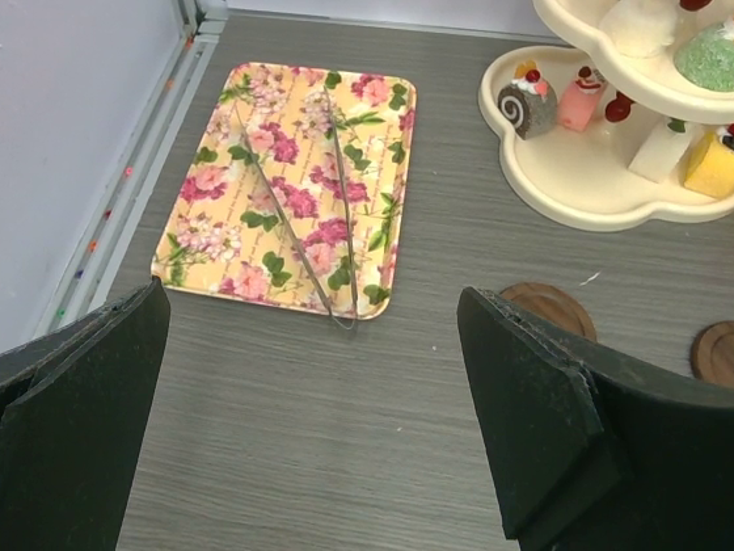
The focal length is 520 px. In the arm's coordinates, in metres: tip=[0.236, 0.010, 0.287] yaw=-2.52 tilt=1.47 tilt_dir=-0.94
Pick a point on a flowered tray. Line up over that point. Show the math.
Flowered tray: pixel (226, 243)
Going straight down, the gripper lands at: (330, 471)
Gap right in the picture ≈ -0.095 m
Gap up in the picture ≈ 0.195 m
Picture right, in the arm's axes = (cos(yaw), sin(yaw)) = (cos(-2.52), sin(-2.52)) = (-0.813, -0.582)
Picture up, in the arm's axes = (-sin(yaw), cos(yaw)) = (0.582, -0.813)
Move = gap right × picture right + gap up × picture up = -0.095 × (-0.813, -0.582) + 0.195 × (0.582, -0.813) = (0.191, -0.103) m
Target = tip + move = (0.236, 0.010) + (0.191, -0.103) = (0.427, -0.093) m
Distance to move = √(0.191² + (-0.103)²) = 0.217 m
Already lined up (within 0.02 m)? 0.217 ≥ 0.02, so no
